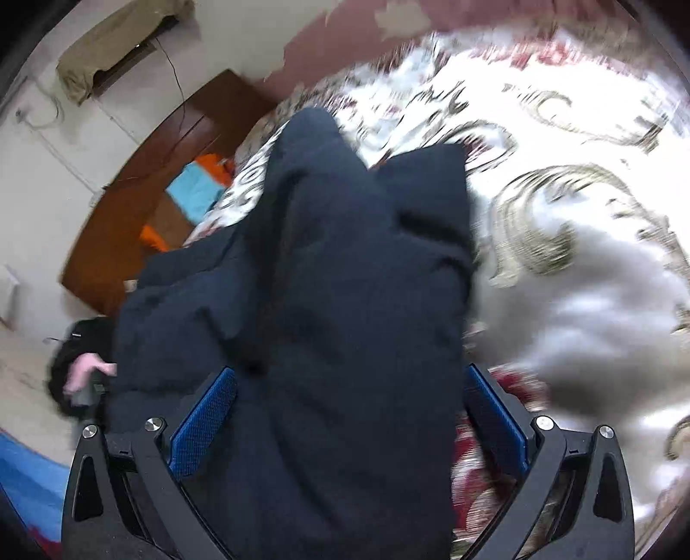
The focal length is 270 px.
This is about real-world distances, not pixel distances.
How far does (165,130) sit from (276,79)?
656 mm

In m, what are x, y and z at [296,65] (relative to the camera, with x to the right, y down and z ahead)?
(-0.244, -1.129, 0.957)

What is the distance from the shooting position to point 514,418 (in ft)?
0.203

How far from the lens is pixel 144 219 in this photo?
3.113ft

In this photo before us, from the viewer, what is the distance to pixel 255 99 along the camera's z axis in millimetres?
1171

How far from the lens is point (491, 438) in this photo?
0.233 ft

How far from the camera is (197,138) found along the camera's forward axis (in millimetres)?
1031

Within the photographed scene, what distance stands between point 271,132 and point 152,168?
0.613 m

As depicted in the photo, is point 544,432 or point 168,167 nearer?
point 544,432

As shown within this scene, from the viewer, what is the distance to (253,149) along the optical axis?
1.069 meters

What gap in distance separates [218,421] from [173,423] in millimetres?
28

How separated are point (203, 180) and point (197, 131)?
1.231 ft

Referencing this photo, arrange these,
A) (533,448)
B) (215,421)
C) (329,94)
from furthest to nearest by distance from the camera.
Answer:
(329,94) > (215,421) > (533,448)

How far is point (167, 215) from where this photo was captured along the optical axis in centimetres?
89.3

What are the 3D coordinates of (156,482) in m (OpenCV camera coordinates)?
(-0.042, 0.042, 0.036)

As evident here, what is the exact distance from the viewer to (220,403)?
0.295 ft

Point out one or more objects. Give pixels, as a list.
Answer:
- brocade bedspread (582, 216)

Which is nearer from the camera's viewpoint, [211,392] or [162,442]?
[162,442]
